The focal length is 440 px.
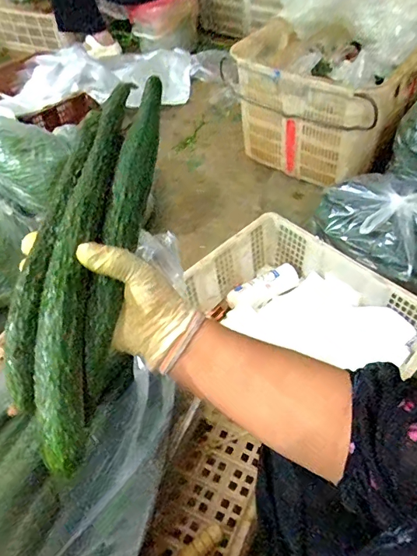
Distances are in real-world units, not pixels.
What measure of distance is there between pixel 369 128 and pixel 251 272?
1.592 ft

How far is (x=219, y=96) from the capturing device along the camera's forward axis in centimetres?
170.9

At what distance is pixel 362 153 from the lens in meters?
1.251

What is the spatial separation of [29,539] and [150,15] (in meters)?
2.004

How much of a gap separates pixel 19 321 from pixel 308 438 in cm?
25.6

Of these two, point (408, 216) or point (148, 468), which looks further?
point (408, 216)

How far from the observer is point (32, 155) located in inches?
43.35

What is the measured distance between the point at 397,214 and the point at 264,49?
0.670m

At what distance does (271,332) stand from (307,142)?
60.1cm

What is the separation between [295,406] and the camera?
366 mm

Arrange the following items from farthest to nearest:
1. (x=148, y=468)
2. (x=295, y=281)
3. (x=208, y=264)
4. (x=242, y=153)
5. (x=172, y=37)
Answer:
(x=172, y=37) > (x=242, y=153) > (x=295, y=281) > (x=208, y=264) > (x=148, y=468)

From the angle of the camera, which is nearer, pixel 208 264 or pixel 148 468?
pixel 148 468

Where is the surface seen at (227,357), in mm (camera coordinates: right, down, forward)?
(17, 68, 382)

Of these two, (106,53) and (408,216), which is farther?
(106,53)

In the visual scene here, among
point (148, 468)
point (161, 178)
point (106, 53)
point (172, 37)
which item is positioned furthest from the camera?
point (106, 53)

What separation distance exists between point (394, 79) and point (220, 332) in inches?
38.18

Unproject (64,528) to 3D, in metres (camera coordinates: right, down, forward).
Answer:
(-0.156, 0.272, 0.480)

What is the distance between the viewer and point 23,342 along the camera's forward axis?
0.357 metres

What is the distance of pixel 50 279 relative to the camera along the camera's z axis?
35.6 centimetres

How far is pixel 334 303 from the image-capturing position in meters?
1.084

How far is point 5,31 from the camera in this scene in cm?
219.8

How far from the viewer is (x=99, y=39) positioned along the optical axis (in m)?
2.053

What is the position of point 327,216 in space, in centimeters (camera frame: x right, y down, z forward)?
(30.5, -15.8, 112.6)
